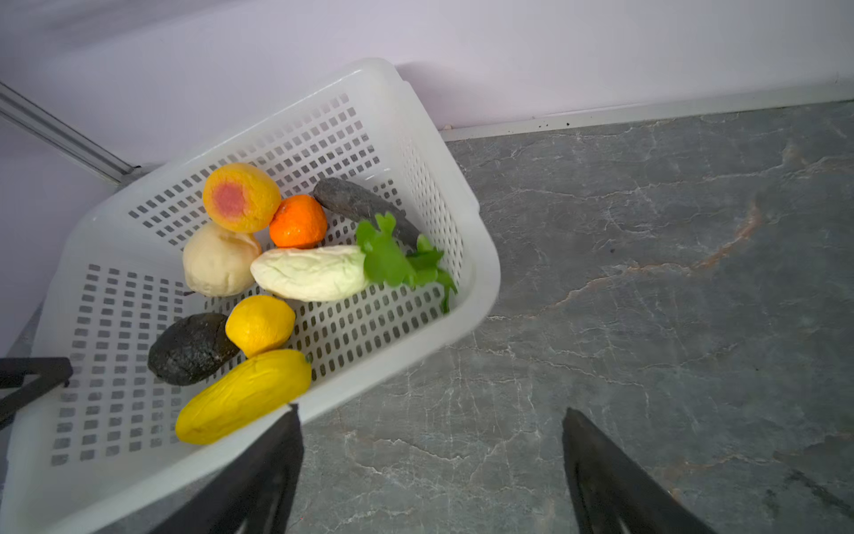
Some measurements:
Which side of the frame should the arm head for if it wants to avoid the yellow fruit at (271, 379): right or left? right
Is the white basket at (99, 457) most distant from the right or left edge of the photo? right
